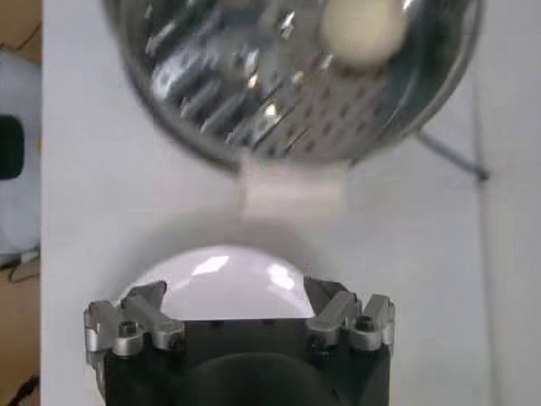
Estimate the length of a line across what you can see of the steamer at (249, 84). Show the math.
Real size ≈ 25.4 cm
Edge pixels: (134, 84), (457, 84)
Apparent size = 457 - 134 = 323 px
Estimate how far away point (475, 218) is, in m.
0.499
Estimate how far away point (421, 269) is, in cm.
49.1
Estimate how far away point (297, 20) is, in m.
0.342
